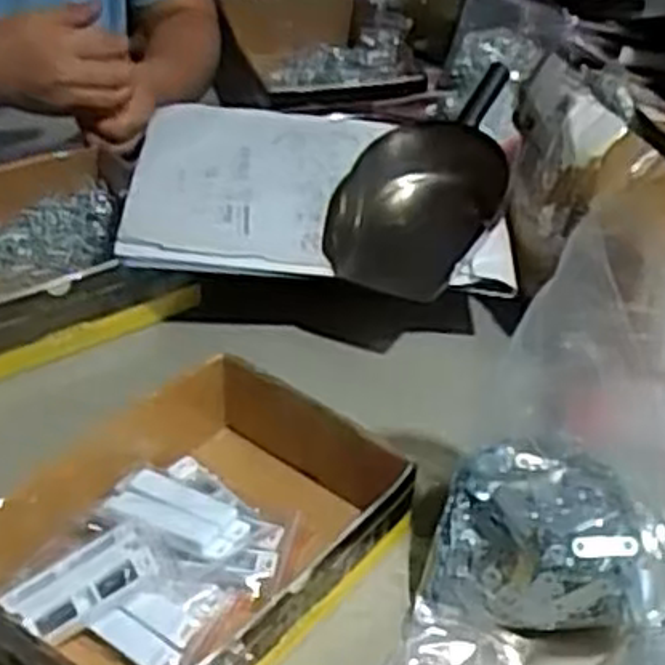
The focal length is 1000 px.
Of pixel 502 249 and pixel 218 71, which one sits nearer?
pixel 502 249

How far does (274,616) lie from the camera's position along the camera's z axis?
56.4 centimetres

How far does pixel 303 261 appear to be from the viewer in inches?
31.21

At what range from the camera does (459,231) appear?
85.2cm

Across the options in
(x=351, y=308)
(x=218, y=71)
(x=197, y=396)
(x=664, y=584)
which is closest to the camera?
(x=664, y=584)

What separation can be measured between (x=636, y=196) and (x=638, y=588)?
290 mm

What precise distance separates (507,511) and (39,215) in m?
0.51

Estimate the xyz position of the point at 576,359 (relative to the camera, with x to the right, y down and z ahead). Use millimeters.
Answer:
(155, 17, 633)

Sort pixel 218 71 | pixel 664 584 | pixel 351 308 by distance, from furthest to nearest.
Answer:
pixel 218 71 > pixel 351 308 > pixel 664 584

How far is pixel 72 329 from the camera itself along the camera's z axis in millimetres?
796

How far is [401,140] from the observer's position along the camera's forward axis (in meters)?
0.85

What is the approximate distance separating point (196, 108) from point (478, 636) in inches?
21.01

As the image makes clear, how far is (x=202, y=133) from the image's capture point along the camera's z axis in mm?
893

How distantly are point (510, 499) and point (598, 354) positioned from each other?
0.11m

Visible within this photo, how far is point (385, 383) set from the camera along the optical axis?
81.2cm

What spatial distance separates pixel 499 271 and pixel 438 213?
0.09 metres

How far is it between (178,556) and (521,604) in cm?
21.8

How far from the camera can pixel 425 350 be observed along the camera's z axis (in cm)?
83.5

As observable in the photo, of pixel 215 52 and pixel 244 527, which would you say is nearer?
pixel 244 527

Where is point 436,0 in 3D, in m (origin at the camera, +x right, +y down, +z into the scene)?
(0.122, -0.378, 1.205)

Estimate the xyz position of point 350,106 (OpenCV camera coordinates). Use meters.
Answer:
(0.019, -0.218, 1.016)

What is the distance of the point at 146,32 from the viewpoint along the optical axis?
3.545 feet
